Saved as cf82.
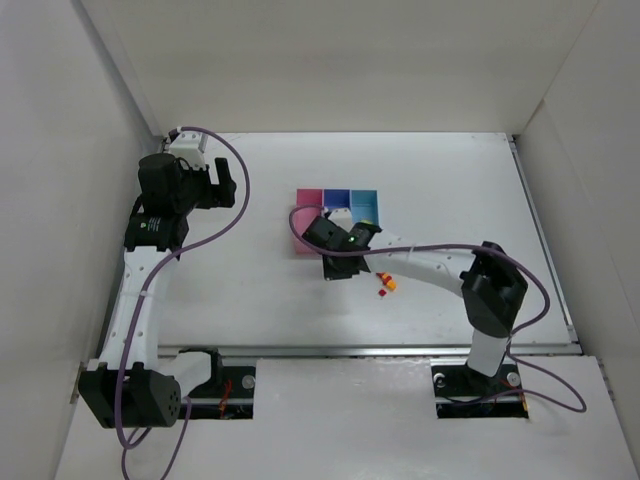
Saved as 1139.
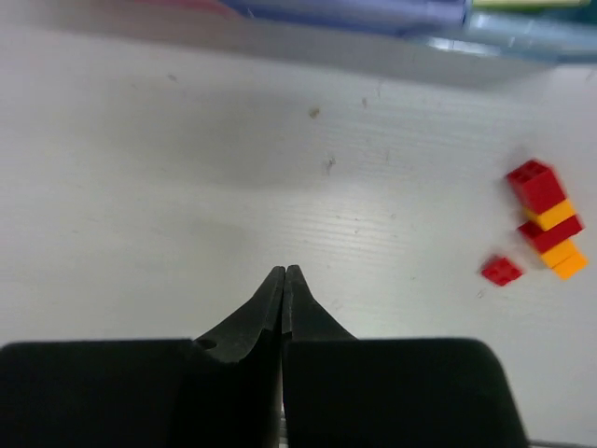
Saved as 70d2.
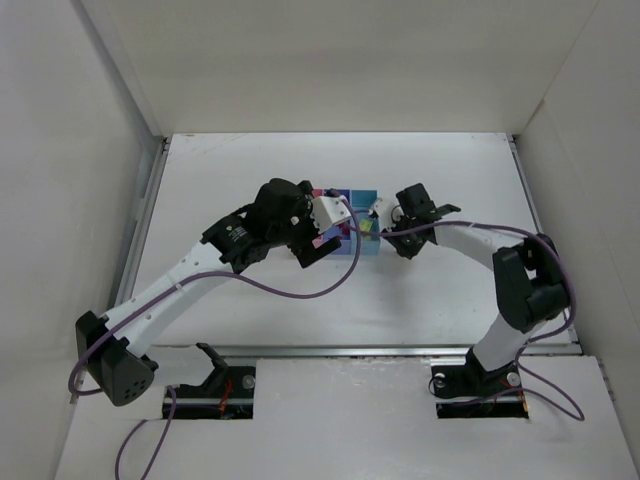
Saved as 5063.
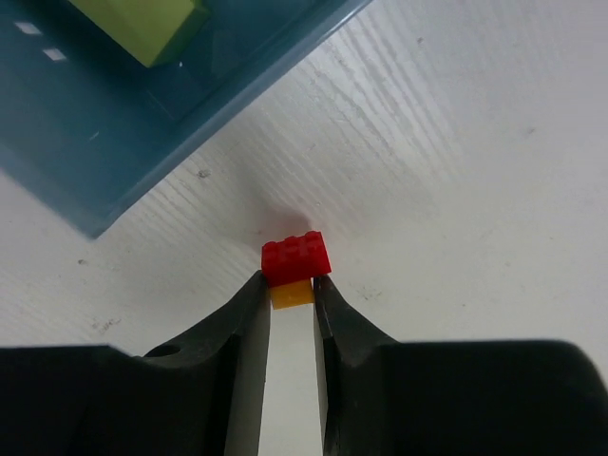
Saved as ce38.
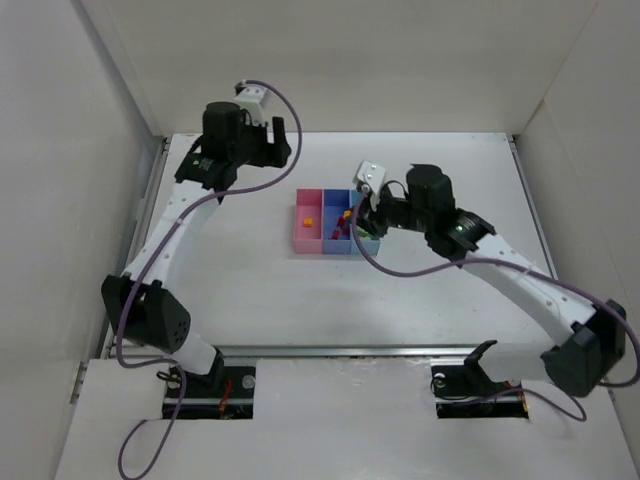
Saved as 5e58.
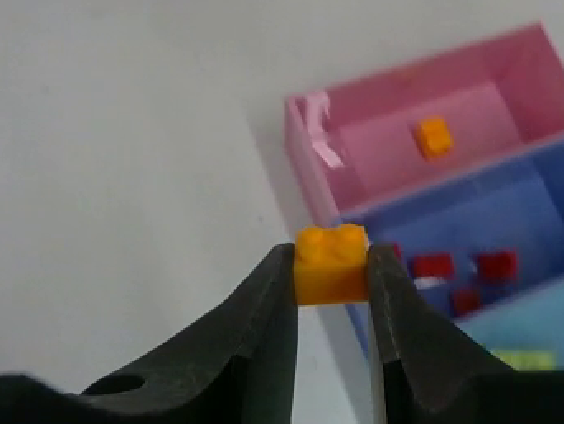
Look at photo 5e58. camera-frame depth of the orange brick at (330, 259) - 5 inches.
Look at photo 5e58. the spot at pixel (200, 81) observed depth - 17 inches.
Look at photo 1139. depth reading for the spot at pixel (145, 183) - 8 inches.
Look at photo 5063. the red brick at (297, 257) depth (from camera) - 5 inches.
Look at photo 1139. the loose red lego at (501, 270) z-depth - 8 inches.
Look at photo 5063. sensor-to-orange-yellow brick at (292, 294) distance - 5 inches.
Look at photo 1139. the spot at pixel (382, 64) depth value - 7 inches.
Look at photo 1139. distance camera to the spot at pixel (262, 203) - 8 inches.
